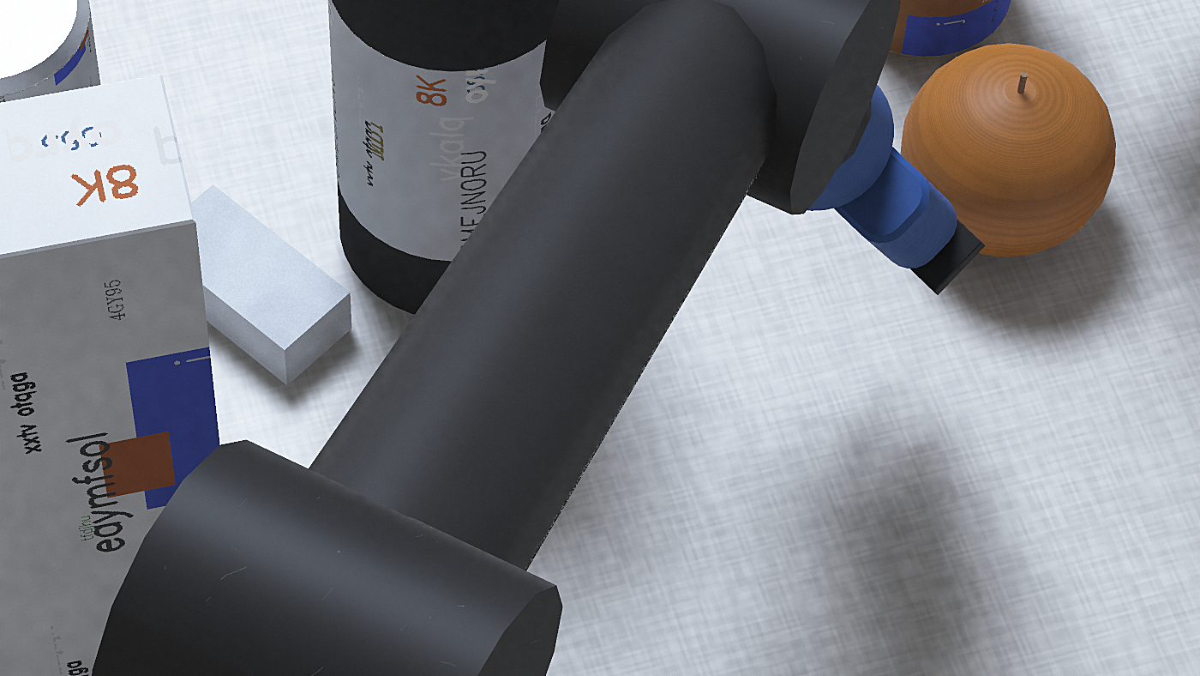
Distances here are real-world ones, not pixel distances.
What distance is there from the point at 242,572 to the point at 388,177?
1.613 ft

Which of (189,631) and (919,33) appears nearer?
(189,631)

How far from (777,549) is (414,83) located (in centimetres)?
22.0

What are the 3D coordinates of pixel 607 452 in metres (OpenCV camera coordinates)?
(0.003, 0.042, 1.334)

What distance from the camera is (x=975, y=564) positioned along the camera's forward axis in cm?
131.3

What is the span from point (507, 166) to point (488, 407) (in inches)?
16.09

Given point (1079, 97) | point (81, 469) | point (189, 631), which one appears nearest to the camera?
point (189, 631)

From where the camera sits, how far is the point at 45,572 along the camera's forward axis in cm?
115.1

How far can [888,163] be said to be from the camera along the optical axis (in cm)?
119.1

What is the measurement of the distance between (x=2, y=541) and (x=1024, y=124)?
1.385ft

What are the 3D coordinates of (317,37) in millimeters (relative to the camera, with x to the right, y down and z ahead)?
(-112, -119, 1434)

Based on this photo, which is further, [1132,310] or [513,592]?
[1132,310]

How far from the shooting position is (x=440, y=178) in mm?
1286

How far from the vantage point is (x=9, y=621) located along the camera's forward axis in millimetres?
1171

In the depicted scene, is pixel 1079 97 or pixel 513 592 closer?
pixel 513 592

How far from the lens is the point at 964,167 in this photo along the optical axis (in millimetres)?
1334

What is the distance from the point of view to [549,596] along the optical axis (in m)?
0.839

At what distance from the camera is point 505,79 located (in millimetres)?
1244

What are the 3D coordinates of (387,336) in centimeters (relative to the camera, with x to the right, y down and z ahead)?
(-8.0, 0.0, 135.8)

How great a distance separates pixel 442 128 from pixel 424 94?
19 mm

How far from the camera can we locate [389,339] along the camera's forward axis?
135.8 cm

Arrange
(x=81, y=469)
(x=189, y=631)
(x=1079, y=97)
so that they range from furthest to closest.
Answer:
(x=1079, y=97), (x=81, y=469), (x=189, y=631)

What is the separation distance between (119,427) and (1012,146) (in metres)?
0.393
